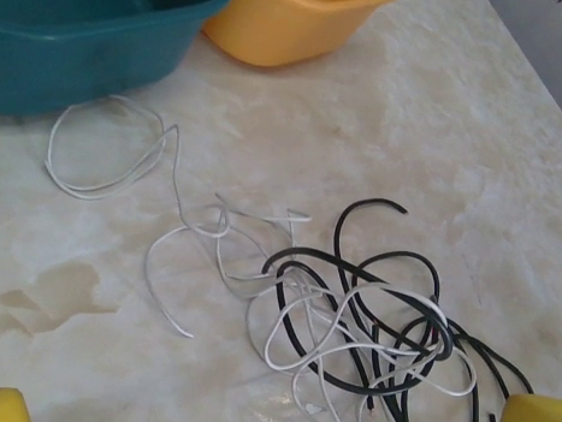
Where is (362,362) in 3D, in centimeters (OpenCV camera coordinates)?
(4.4, 8.2, 25.3)

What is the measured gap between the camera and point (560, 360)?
341mm

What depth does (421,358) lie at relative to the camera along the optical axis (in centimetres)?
26.8

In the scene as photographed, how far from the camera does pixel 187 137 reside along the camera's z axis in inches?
10.65

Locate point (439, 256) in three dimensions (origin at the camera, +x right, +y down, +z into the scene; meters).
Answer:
(0.110, 0.032, 0.330)

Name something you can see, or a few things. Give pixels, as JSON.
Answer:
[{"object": "white wire", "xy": [114, 184]}, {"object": "black wire", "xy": [361, 271]}]

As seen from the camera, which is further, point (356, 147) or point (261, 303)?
point (356, 147)

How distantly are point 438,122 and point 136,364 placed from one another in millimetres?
332

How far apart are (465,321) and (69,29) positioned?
27.8 centimetres

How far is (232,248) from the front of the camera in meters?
0.248

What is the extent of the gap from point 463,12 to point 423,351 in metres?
0.467

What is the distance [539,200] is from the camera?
44.3 cm

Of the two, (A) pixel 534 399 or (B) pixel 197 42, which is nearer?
(A) pixel 534 399

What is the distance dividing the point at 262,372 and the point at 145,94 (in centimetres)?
16.6

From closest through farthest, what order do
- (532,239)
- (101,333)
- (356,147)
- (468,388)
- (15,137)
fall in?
(101,333), (15,137), (468,388), (356,147), (532,239)

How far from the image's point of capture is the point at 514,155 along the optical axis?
1.516 feet

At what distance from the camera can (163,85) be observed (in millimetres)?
281

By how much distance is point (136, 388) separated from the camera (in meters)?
0.189
